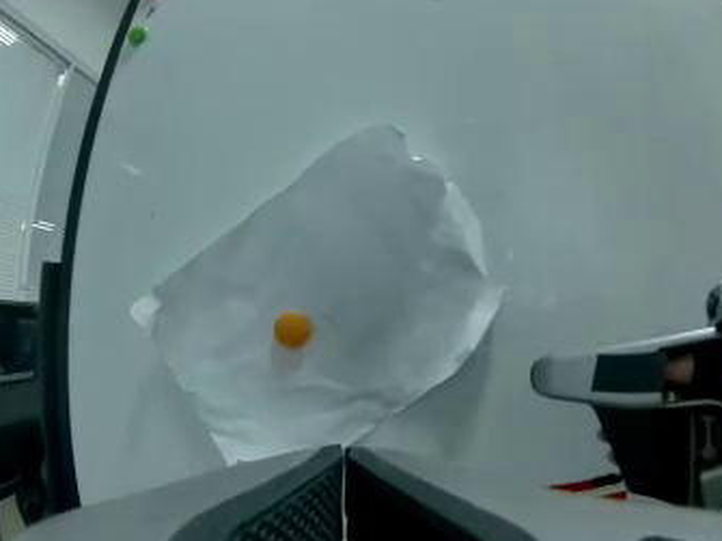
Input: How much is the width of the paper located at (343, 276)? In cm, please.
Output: The width across the paper located at (343, 276) works out to 20.8 cm.
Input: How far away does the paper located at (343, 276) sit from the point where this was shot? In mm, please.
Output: The range from the camera to the paper located at (343, 276) is 265 mm.
